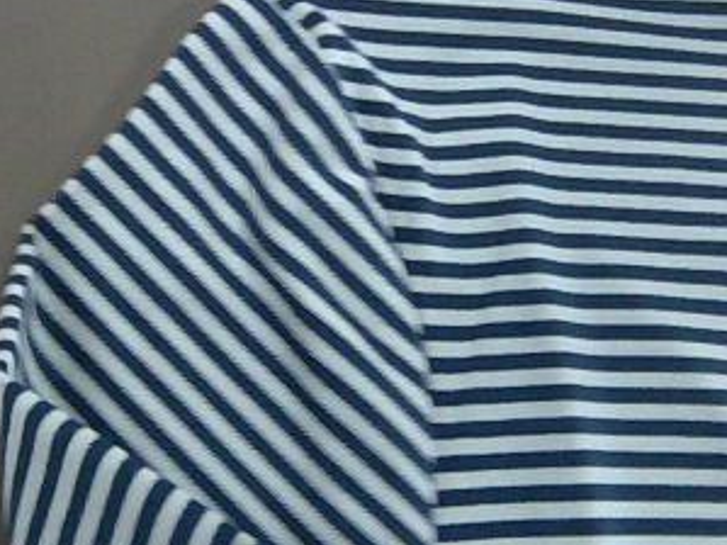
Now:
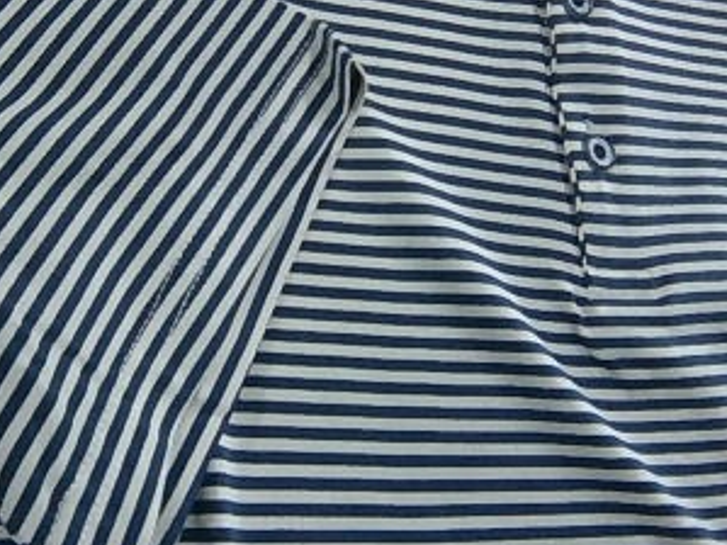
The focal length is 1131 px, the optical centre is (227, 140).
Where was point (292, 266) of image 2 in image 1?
out of view
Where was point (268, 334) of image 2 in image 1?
out of view
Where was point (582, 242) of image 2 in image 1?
out of view
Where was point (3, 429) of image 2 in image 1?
out of view
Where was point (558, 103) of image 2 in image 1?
out of view
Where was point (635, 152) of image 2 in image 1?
out of view
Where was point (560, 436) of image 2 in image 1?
out of view
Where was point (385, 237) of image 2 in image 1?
out of view
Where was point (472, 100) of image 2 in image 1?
out of view
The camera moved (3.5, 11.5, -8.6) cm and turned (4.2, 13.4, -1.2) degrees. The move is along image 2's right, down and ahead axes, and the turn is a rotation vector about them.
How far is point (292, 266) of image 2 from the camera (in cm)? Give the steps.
Same point in image 1: out of view, so can't triangulate
Estimated depth ≈ 30.2 cm
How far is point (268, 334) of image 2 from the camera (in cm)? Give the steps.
Same point in image 1: out of view, so can't triangulate
Estimated depth ≈ 29.2 cm
